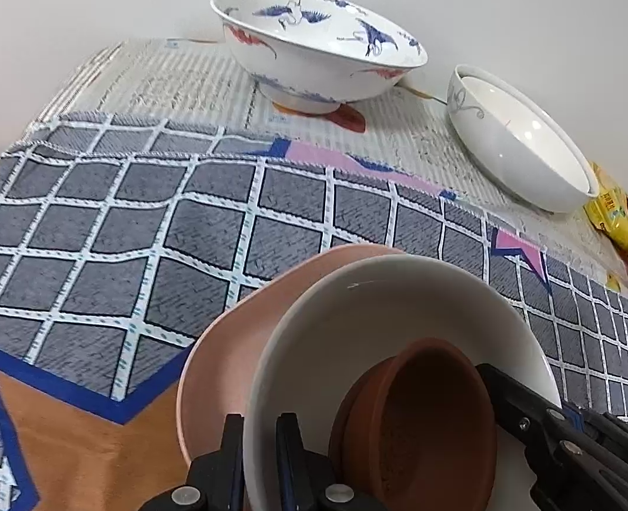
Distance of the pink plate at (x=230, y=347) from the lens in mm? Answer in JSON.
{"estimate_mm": 127}
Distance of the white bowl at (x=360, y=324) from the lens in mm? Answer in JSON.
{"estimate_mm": 128}
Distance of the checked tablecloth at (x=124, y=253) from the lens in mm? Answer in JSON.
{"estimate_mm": 164}
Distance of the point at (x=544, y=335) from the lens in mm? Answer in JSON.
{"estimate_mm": 238}
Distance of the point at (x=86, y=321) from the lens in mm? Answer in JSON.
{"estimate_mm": 132}
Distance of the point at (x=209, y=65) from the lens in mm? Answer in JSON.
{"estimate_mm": 314}
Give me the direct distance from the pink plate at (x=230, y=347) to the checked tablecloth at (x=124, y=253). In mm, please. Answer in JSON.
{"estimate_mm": 82}
